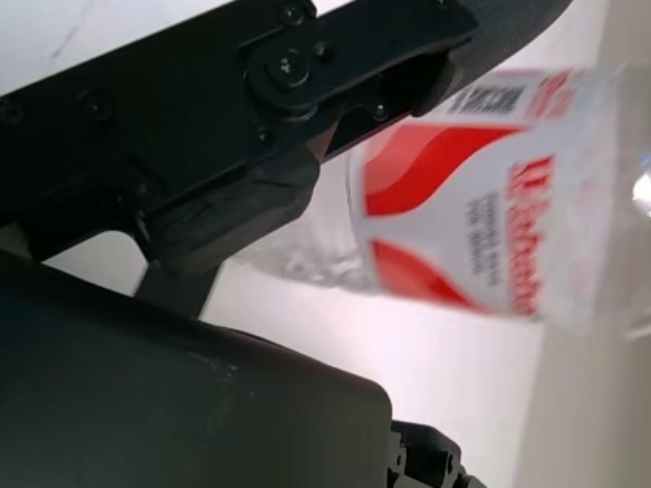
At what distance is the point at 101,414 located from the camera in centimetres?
6.4

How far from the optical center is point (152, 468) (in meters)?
0.068

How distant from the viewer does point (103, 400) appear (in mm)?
64

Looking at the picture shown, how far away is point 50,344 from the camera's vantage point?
0.060m

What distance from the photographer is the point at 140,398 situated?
0.067 meters

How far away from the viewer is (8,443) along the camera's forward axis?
0.187ft

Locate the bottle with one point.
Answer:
(571, 247)
